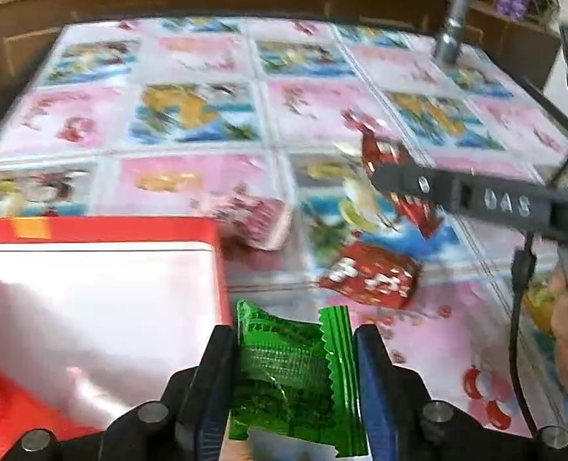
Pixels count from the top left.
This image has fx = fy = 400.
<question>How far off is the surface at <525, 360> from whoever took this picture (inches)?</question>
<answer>8.9in</answer>
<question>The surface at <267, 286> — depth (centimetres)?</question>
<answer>25.3cm</answer>
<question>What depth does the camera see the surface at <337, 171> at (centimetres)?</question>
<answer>34.3cm</answer>
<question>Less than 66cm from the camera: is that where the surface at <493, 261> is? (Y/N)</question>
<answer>Y</answer>
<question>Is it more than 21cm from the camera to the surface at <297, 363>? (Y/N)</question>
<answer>N</answer>
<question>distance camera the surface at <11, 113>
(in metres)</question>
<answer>0.371m</answer>
